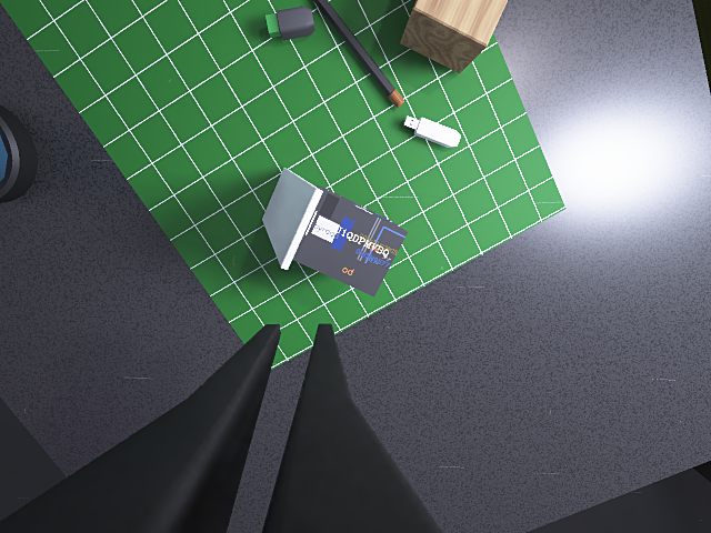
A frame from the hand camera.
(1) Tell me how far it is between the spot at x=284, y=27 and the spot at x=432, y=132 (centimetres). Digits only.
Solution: 14.7
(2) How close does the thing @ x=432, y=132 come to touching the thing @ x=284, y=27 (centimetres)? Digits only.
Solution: 10.4
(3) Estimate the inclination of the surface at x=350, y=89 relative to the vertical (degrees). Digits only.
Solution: 90
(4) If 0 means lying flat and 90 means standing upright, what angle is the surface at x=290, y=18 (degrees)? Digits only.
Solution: 0
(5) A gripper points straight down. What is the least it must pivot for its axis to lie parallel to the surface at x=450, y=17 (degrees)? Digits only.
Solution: 90
